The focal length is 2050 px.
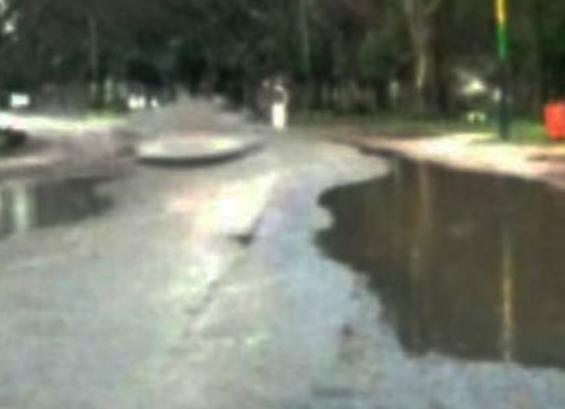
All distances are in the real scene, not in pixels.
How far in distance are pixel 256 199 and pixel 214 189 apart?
12.6ft

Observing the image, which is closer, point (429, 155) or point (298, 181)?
point (298, 181)

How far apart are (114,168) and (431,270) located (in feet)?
105

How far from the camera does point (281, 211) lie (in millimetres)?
31544

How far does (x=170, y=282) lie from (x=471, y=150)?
3721cm

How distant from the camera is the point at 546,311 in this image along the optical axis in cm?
1750

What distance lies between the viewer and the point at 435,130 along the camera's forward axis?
254 feet

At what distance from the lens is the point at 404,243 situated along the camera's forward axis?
25.0 m

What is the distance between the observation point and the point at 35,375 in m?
13.9

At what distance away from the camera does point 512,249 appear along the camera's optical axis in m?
24.1

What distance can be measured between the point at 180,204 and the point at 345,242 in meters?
8.96

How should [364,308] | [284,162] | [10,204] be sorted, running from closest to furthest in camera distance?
[364,308] → [10,204] → [284,162]

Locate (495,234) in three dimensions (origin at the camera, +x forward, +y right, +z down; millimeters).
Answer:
(26429, 2731, 381)

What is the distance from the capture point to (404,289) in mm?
19497

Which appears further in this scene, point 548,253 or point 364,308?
point 548,253

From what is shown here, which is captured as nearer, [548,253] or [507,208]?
[548,253]

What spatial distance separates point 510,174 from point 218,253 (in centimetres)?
2022

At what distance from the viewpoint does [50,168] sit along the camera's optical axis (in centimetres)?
5600

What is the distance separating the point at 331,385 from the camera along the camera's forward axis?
43.6 feet

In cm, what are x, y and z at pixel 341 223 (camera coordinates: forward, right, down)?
(2861, 82, 26)

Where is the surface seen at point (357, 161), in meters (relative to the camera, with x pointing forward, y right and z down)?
(51.04, 1.86, -1.07)

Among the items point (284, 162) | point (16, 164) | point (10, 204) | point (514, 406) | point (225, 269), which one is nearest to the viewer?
point (514, 406)

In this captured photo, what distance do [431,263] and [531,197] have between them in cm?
1272
